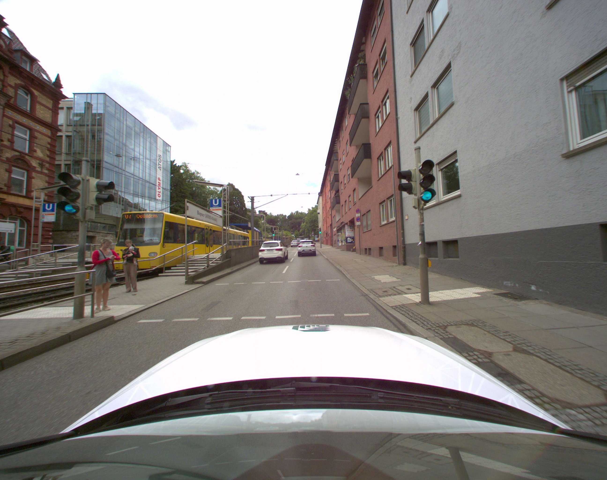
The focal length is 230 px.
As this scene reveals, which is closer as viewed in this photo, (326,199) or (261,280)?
(261,280)

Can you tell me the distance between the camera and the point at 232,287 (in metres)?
8.12

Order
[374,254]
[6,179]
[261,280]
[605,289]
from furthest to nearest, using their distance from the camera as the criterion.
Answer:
[6,179] → [374,254] → [261,280] → [605,289]

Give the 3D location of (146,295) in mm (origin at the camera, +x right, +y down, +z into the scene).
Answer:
(-4924, 1714, 6913)

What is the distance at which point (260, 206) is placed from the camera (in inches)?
804

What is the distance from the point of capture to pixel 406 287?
6.53 meters

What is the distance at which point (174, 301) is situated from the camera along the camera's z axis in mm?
6338

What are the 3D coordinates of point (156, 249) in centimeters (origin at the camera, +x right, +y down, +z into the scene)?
(-787, 59, 1183)

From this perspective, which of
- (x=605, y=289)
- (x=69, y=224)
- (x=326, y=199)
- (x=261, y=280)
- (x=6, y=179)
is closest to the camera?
(x=605, y=289)

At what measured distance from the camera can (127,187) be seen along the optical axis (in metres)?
31.2

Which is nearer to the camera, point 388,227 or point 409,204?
point 409,204

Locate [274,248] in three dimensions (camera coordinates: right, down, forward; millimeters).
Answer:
(-2271, 638, 15504)

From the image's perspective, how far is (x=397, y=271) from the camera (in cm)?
913

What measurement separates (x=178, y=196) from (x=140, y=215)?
116 feet

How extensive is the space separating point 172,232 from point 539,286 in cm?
1502

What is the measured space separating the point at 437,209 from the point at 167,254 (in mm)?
13178

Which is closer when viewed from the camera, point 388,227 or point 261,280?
point 261,280

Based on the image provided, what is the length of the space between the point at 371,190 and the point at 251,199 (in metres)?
10.6

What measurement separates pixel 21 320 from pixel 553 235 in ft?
34.6

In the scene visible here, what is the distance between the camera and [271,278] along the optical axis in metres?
9.93

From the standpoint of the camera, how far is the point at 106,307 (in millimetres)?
5287

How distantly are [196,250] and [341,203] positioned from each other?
1772cm

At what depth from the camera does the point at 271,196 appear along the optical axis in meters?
20.3
